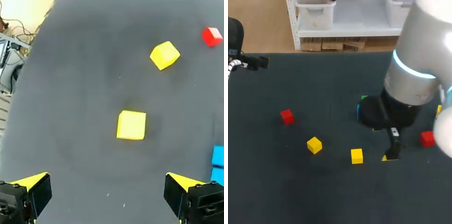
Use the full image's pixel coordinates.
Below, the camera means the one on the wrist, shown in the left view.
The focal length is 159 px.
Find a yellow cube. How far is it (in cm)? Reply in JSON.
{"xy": [131, 126], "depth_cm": 18.5}
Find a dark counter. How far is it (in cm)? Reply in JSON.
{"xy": [94, 35], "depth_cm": 23.3}
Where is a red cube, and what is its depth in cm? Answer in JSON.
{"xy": [211, 35], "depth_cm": 23.6}
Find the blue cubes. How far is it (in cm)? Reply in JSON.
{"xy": [222, 156], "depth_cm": 20.0}
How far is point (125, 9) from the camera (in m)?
0.247
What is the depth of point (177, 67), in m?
0.236
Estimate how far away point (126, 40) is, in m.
0.236
